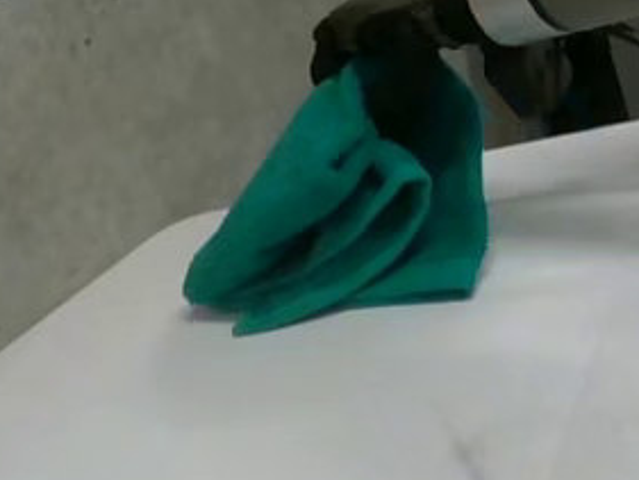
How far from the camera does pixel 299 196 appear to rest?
60.6 centimetres

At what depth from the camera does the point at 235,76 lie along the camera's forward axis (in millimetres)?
1102

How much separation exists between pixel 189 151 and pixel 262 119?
0.496ft

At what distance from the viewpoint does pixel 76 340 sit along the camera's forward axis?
2.387ft

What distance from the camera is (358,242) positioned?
0.61 metres

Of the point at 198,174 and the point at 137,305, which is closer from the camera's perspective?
the point at 137,305

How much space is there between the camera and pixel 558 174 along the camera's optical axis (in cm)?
65.6

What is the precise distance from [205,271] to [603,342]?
0.32m

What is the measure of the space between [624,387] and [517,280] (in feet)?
0.46

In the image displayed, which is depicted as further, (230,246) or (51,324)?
(51,324)

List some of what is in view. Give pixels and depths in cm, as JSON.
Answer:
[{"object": "green towel", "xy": [349, 205], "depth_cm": 60.9}]

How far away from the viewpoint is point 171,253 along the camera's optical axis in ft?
2.81

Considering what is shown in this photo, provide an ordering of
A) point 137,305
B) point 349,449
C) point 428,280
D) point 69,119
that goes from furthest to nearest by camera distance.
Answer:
1. point 69,119
2. point 137,305
3. point 428,280
4. point 349,449

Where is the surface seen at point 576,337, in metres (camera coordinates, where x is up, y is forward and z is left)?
(-0.048, 0.438, -0.126)

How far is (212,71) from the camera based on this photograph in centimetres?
107.1

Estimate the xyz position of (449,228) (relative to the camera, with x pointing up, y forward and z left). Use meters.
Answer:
(0.008, 0.592, -0.086)

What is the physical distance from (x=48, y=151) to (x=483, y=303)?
509 mm

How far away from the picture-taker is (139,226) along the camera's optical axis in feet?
3.09
